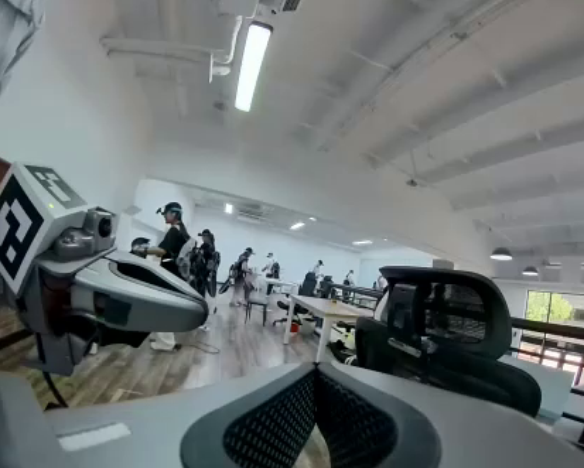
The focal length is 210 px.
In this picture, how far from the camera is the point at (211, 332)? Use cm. 291.7
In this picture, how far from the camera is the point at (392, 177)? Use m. 4.130
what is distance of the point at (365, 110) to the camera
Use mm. 2607
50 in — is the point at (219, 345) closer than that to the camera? Nope
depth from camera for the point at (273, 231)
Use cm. 568.6
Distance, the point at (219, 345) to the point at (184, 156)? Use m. 3.015
